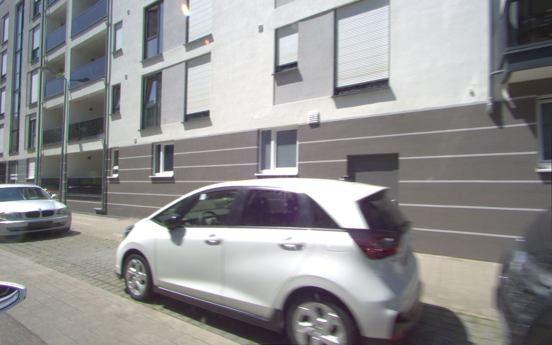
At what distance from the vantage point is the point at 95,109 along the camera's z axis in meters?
16.9

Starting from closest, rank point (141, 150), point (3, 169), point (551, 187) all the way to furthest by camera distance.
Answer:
1. point (551, 187)
2. point (141, 150)
3. point (3, 169)

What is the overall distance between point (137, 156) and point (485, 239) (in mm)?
12073

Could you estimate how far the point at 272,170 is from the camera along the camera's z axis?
8.39 metres

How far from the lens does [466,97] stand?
5.78 meters

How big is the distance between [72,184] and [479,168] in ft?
60.9

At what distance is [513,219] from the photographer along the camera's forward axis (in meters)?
5.30

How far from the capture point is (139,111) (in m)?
12.1

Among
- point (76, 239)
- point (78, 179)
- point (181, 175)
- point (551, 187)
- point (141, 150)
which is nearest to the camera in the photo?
point (551, 187)

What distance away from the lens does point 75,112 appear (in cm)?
1600

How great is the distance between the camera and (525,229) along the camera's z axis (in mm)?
5191

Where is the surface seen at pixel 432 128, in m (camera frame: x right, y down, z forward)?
(3.35, -1.01, 6.05)

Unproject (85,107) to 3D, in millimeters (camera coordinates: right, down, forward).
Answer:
(-11095, -3936, 16432)

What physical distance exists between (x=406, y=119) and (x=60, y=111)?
21022mm

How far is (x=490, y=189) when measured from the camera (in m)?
5.49

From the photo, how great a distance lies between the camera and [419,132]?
6208 millimetres

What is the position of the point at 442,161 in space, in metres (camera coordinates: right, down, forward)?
(3.48, -0.33, 5.93)

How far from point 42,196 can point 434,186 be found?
11.0m

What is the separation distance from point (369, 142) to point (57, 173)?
65.6ft

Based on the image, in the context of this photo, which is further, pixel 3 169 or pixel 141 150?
pixel 3 169

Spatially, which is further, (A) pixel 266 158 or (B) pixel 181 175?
(B) pixel 181 175

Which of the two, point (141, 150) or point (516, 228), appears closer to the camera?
point (516, 228)

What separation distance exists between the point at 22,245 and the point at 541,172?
11.0 metres
